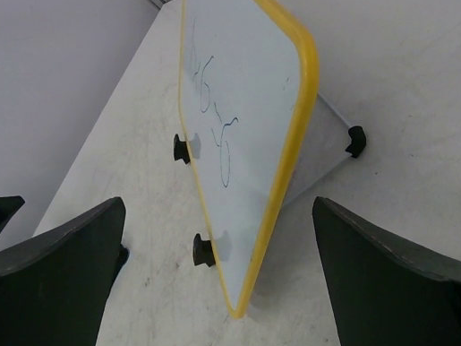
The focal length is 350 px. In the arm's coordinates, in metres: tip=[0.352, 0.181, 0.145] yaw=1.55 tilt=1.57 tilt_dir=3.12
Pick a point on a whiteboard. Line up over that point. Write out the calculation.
Whiteboard: at (250, 65)
Where the gripper would land: (360, 291)
Error right in the picture ≈ 0.023 m (measured parallel to the ground, though from here the point appears left of the landing spot)
Error up in the picture ≈ 0.080 m
Picture right, in the arm's axes = (cos(yaw), sin(yaw)) = (cos(1.55), sin(1.55)) = (0.021, 1.000)
Picture up, in the arm's axes = (-sin(yaw), cos(yaw)) = (-1.000, 0.021)
Move = error right × picture right + error up × picture up = 0.023 × (0.021, 1.000) + 0.080 × (-1.000, 0.021) = (-0.080, 0.025) m
Goal = tip + move = (0.352, 0.181) + (-0.080, 0.025) = (0.272, 0.206) m
Length of the move = √((-0.080)² + 0.025²) = 0.084 m
Lined up already (within 0.02 m)? 0.084 ≥ 0.02, so no
